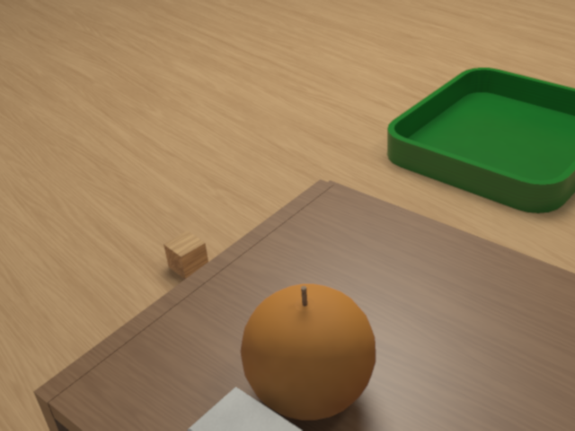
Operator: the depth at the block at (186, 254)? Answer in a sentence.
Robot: The depth is 667 millimetres.
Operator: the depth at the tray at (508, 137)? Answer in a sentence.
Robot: The depth is 848 millimetres.
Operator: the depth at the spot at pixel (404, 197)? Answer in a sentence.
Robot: The depth is 766 millimetres.
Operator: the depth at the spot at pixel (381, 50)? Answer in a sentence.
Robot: The depth is 1091 millimetres.
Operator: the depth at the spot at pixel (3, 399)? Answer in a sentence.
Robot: The depth is 576 millimetres.
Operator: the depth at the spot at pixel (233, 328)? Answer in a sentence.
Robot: The depth is 395 millimetres.
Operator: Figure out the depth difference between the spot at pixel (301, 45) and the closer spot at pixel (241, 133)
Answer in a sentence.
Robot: My estimate is 221 millimetres.
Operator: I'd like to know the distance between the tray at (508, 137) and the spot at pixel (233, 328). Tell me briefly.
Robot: Close to 562 millimetres.
